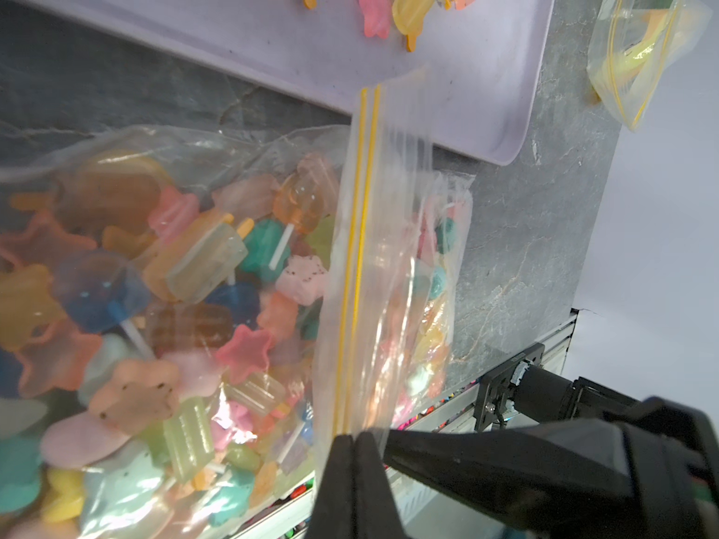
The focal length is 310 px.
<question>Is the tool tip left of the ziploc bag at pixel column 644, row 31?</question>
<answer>Yep</answer>
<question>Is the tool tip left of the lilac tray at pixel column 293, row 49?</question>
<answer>Nope</answer>
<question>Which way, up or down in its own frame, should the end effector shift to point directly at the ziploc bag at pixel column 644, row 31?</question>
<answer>up</answer>
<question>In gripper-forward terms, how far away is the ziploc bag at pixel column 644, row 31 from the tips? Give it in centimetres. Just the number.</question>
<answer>31</answer>
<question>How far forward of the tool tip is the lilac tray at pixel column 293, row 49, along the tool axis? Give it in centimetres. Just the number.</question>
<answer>8</answer>
